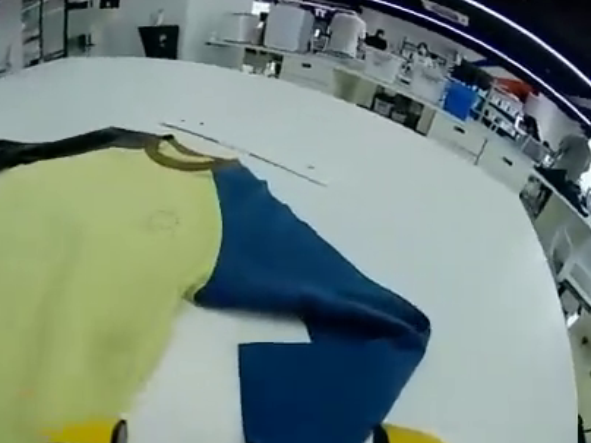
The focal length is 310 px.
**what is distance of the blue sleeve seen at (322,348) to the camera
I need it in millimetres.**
205 mm or so.

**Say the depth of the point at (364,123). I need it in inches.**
Somewhere near 29.8 in.

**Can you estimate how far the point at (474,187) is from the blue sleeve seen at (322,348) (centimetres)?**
Just about 62.5 cm.

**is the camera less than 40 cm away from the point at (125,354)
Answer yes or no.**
yes

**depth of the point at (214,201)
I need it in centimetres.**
I'd say 31.3 cm.

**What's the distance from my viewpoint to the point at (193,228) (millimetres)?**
Approximately 272 mm.

